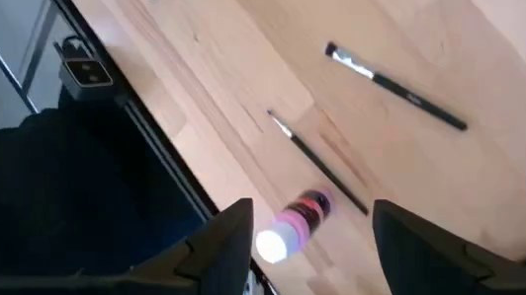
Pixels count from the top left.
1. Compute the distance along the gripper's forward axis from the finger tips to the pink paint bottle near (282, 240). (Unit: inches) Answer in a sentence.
In the gripper's forward direction, the gap from the tips to the pink paint bottle near (282, 240) measures 4.1 inches.
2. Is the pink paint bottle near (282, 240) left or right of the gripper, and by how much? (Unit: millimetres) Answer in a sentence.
Seen from the wrist camera, the pink paint bottle near (282, 240) is offset from the fingertips by 14 millimetres left.
